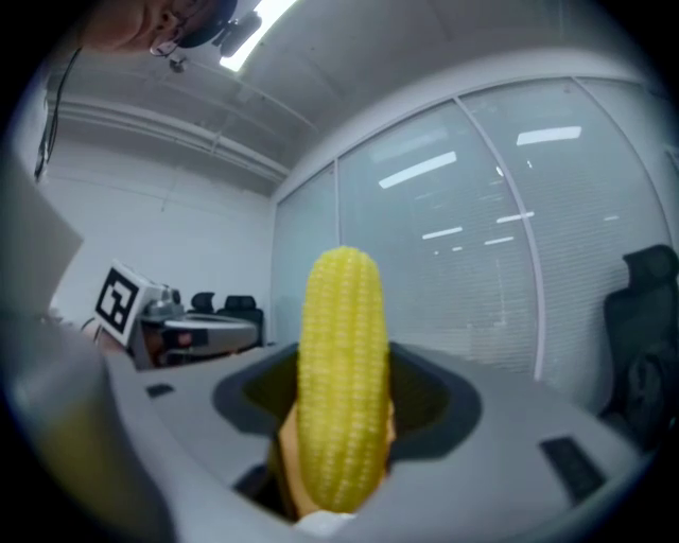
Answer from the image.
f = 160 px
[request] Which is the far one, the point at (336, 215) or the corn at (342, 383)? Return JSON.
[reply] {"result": "point at (336, 215)"}
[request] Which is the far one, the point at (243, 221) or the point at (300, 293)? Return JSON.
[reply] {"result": "point at (243, 221)"}
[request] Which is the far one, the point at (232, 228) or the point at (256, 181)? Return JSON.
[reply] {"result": "point at (256, 181)"}
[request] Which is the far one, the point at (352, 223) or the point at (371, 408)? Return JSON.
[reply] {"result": "point at (352, 223)"}
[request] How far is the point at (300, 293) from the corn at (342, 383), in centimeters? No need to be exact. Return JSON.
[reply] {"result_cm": 142}
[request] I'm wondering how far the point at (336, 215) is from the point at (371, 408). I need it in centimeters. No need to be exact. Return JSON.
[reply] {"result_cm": 125}
